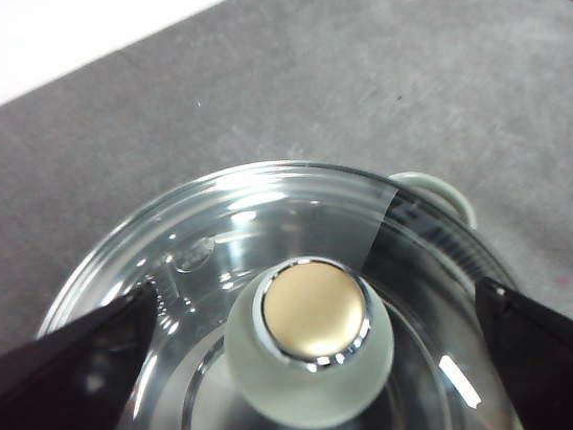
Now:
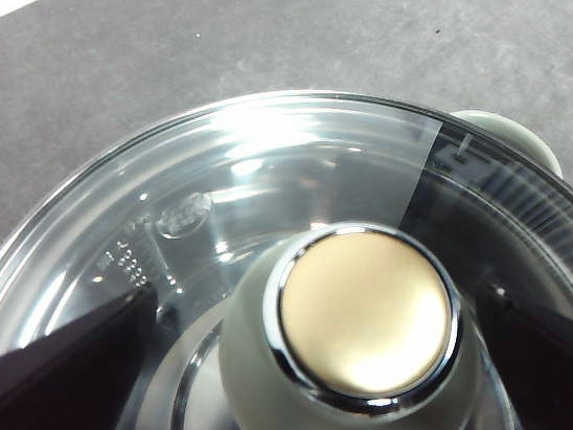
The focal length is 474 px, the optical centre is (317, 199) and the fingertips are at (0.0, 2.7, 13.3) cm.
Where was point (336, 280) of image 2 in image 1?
[298, 292]
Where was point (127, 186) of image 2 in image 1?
[158, 231]
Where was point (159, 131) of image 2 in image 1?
[180, 192]
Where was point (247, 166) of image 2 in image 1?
[242, 217]
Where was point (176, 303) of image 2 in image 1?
[189, 321]
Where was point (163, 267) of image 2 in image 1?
[176, 294]
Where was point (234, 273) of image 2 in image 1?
[233, 297]
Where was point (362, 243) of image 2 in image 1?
[314, 269]
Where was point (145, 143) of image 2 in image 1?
[171, 200]
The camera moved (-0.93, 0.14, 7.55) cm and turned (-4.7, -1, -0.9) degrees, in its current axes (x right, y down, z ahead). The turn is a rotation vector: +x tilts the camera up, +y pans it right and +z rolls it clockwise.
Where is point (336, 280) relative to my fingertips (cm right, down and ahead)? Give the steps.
Match in image 1: (298, 292)
Lens distortion: small
Without the rotation = (298, 292) rotated by (4.7, 1, 0.9) degrees = (305, 252)
Parallax in x = 305 - 336 = -31 px
Pixels from centre = 305 - 317 = -12 px
Depth = (focal length · move right - pixels from centre · move ahead) / parallax = (474 · (-0.93) - (-12) · 7.55) / (-31) = (-440.82 - (-90.6)) / (-31) = -350.22 / (-31) = 11.3 cm
Right of the camera = (x - centre x) · depth / focal length = (336 - 317) · 11.3 / 474 = 0.5 cm
Down from the camera = (y - centre y) · depth / focal length = (280 - 199) · 11.3 / 474 = 1.9 cm
Offset = (right, down, depth) - fingertips = (0.5, 1.9, 11.3) - (0.0, 2.7, 13.3) = (0.5, -0.8, -2.0) cm
Between the fingers? maybe
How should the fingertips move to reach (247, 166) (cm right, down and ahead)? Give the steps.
Match in image 1: (242, 217)
Lens distortion: small
Without the rotation = (242, 217) rotated by (4.7, 1, 0.9) degrees = (250, 177)
Parallax in y = 177 - 166 = 11 px
Pixels from centre = 177 - 199 = -22 px
Depth = (focal length · move down - pixels from centre · move ahead) / parallax = (474 · 0.14 - (-22) · 7.55) / 11 = (66.36 - (-166.1)) / 11 = 232.46 / 11 = 21.1 cm
Right of the camera = (x - centre x) · depth / focal length = (247 - 317) · 21.1 / 474 = -3.1 cm
Down from the camera = (y - centre y) · depth / focal length = (166 - 199) · 21.1 / 474 = -1.5 cm
Offset = (right, down, depth) - fingertips = (-3.1, -1.5, 21.1) - (0.0, 2.7, 13.3) = (-3.1, -4.2, 7.8) cm
Between the fingers? no
